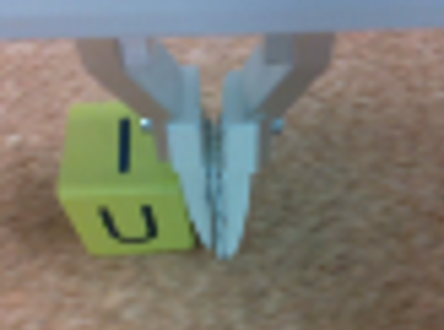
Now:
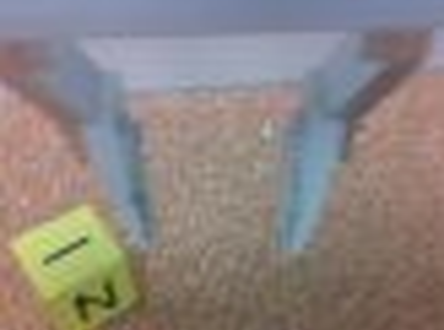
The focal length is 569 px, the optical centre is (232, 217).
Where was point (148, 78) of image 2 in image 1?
out of view
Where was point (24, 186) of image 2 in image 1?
out of view
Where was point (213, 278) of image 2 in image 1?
hidden
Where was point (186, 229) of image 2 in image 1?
hidden
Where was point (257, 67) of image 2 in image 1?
out of view
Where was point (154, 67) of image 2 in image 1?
out of view
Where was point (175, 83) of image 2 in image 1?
out of view
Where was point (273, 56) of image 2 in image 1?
out of view
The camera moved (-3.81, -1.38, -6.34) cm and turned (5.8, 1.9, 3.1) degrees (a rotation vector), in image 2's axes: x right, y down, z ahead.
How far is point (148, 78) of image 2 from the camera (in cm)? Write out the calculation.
In image 1: out of view, so can't triangulate
Depth ≈ 32.4 cm
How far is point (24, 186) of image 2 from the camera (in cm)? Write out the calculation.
In image 1: out of view, so can't triangulate
Depth ≈ 28.6 cm
